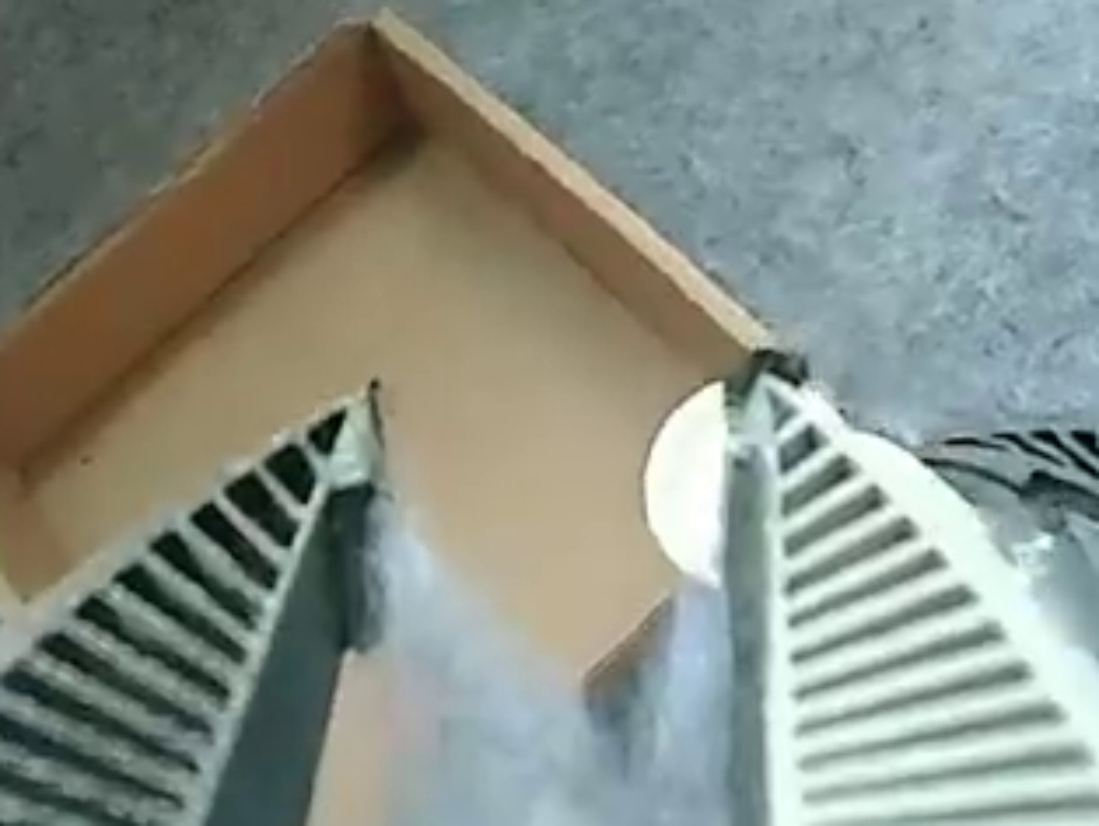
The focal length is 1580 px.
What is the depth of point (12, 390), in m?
0.371
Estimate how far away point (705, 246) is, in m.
0.346
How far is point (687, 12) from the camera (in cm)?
37.3
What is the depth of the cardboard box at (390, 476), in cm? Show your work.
Real span ≈ 14.4 cm
Endpoints: (116, 234), (602, 663)
Span in the image = √((602 − 116)² + (663 − 234)²) = 648 px
Depth = focal length × real span ÷ span in the image = 1580 × 14.4 ÷ 648 = 35.1 cm
